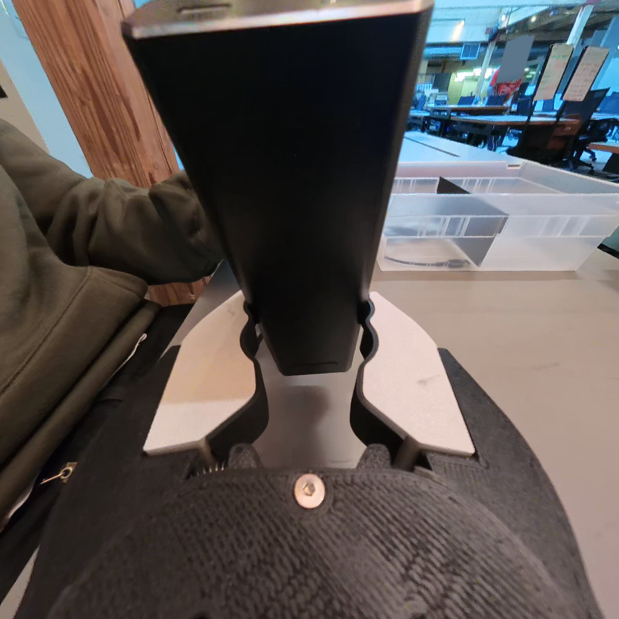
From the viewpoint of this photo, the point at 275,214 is 7.1 centimeters away.
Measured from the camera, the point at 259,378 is 8.0 centimeters away.
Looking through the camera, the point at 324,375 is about 21.9 centimeters away.
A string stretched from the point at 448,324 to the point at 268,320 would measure 22.5 centimeters.
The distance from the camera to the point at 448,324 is 26.9 centimeters.
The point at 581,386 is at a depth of 20.9 centimeters.
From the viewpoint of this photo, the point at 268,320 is 11.3 centimeters away.
